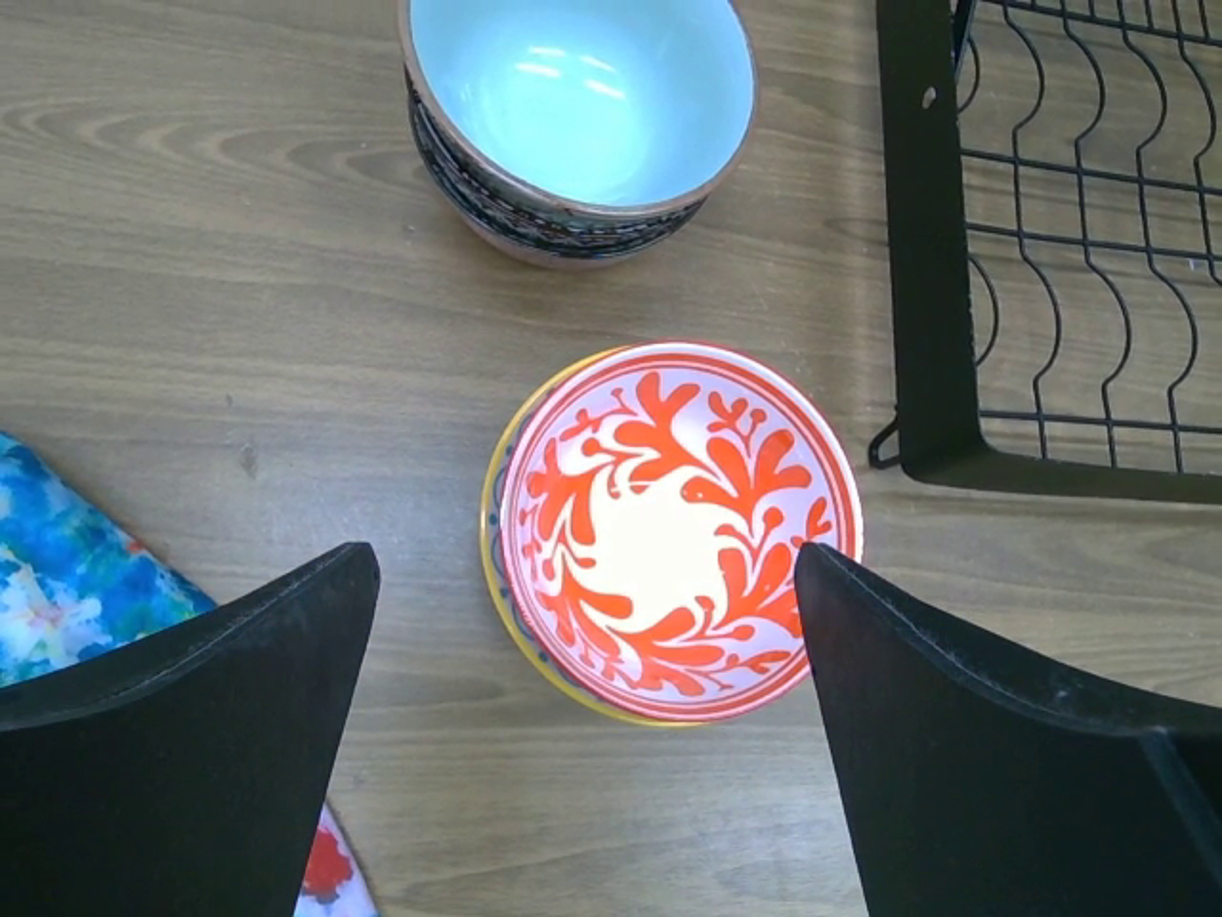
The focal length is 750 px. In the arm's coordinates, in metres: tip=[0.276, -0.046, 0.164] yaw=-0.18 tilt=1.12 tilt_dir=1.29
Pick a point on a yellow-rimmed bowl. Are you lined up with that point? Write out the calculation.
Yellow-rimmed bowl: at (497, 577)
Going straight down, the gripper lands at: (542, 591)
Offset right in the picture ≈ -0.014 m
Offset up in the picture ≈ 0.004 m
Picture right, in the arm's axes = (cos(yaw), sin(yaw)) = (cos(-0.18), sin(-0.18)) = (0.984, -0.179)
Picture up, in the arm's axes = (-sin(yaw), cos(yaw)) = (0.179, 0.984)
Move = offset right * picture right + offset up * picture up = -0.014 * (0.984, -0.179) + 0.004 * (0.179, 0.984) = (-0.013, 0.006) m
New position = tip + move = (0.276, -0.046) + (-0.013, 0.006) = (0.263, -0.040) m
Length of the move = sqrt((-0.013)^2 + 0.006^2) = 0.014 m
Lined up (within 0.02 m)? 0.014 < 0.02, so yes
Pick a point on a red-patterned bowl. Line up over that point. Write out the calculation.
Red-patterned bowl: at (667, 528)
Going straight down, the gripper lands at: (542, 591)
Offset right in the picture ≈ 0.047 m
Offset up in the picture ≈ 0.025 m
Picture right, in the arm's axes = (cos(yaw), sin(yaw)) = (cos(-0.18), sin(-0.18)) = (0.984, -0.179)
Picture up, in the arm's axes = (-sin(yaw), cos(yaw)) = (0.179, 0.984)
Move = offset right * picture right + offset up * picture up = 0.047 * (0.984, -0.179) + 0.025 * (0.179, 0.984) = (0.051, 0.016) m
New position = tip + move = (0.276, -0.046) + (0.051, 0.016) = (0.327, -0.030) m
Length of the move = sqrt(0.051^2 + 0.016^2) = 0.053 m
Lined up to begin with (within 0.02 m)? 0.053 >= 0.02, so no
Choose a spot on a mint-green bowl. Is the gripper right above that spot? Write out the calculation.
Mint-green bowl: at (573, 96)
Going straight down, the gripper lands at: (542, 591)
Offset right in the picture ≈ 0.007 m
Offset up in the picture ≈ 0.177 m
Picture right, in the arm's axes = (cos(yaw), sin(yaw)) = (cos(-0.18), sin(-0.18)) = (0.984, -0.179)
Picture up, in the arm's axes = (-sin(yaw), cos(yaw)) = (0.179, 0.984)
Move = offset right * picture right + offset up * picture up = 0.007 * (0.984, -0.179) + 0.177 * (0.179, 0.984) = (0.039, 0.173) m
New position = tip + move = (0.276, -0.046) + (0.039, 0.173) = (0.315, 0.127) m
Length of the move = sqrt(0.039^2 + 0.173^2) = 0.177 m
Lined up (within 0.02 m)? 0.177 >= 0.02, so no
